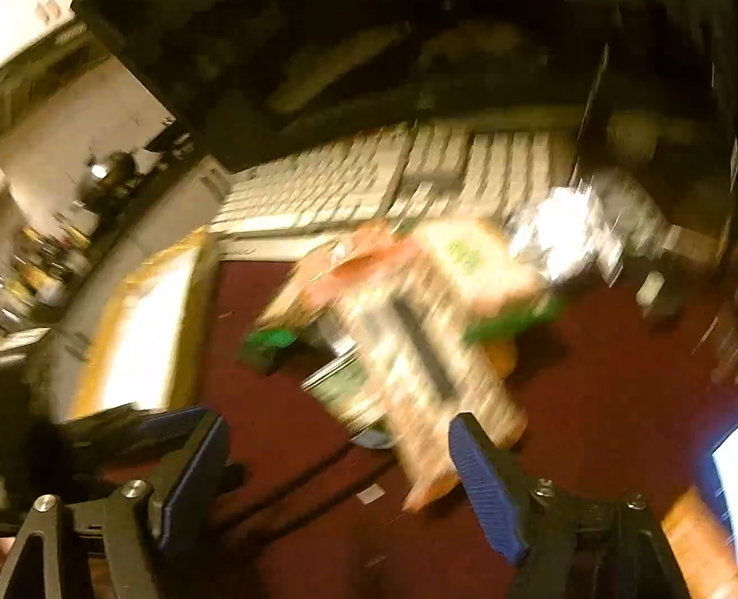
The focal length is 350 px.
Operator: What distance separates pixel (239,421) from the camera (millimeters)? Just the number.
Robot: 245
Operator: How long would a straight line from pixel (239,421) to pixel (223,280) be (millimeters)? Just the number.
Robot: 211
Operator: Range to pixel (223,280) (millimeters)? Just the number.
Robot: 399
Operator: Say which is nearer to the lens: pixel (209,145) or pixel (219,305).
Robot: pixel (219,305)
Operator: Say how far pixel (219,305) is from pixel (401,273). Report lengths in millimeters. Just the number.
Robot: 257
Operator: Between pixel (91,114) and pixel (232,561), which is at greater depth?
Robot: pixel (91,114)
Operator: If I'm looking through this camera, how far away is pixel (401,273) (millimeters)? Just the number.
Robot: 191
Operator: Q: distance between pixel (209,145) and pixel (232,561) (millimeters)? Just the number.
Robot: 543
